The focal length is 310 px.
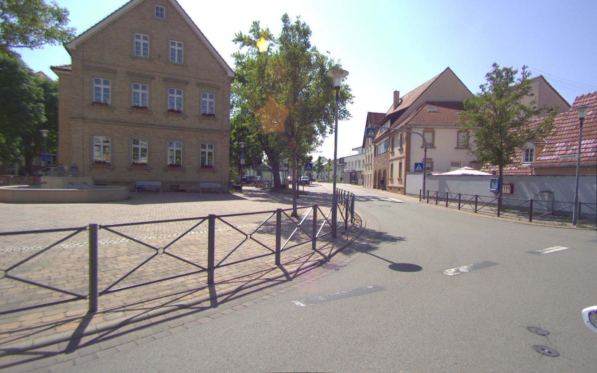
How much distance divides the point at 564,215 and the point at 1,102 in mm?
44843

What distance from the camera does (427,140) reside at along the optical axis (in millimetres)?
32744

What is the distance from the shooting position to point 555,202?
15.4 meters

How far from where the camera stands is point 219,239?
7.60 m

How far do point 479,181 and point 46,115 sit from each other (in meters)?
50.4

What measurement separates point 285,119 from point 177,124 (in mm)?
15880

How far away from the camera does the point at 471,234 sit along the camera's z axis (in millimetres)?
9003

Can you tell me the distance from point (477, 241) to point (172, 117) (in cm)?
2313

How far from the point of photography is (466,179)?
21.6m

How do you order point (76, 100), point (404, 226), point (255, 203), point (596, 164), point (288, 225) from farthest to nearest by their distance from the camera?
point (76, 100)
point (596, 164)
point (255, 203)
point (404, 226)
point (288, 225)

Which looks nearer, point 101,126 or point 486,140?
point 486,140

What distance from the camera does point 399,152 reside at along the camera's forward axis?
34.2 meters

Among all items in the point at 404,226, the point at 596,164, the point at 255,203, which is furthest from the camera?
the point at 596,164

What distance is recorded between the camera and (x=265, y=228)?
9.24 meters

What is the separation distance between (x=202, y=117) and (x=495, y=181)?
2182 centimetres

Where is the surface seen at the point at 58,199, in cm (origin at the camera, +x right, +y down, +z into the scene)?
(-1127, 47, 1426)

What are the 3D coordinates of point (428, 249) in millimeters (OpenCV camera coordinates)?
(3025, 1390, 7259)

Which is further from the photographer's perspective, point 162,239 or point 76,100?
point 76,100

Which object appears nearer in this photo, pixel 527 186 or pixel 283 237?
pixel 283 237

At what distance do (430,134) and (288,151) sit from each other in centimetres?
2501

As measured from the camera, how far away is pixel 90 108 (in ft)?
72.7

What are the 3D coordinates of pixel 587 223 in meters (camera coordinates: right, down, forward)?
(11.46, 1.35, 12.25)

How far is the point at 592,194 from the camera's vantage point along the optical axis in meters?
13.8
